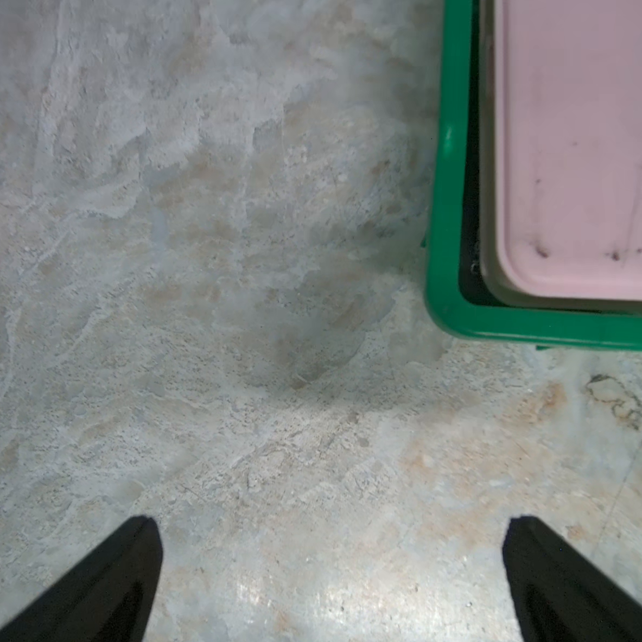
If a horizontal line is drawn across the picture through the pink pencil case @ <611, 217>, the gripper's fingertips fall below it.
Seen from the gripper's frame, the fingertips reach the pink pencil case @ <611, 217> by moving 11.2 cm to the right, 5.8 cm up and 8.6 cm forward.
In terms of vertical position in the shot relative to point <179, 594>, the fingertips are further up.
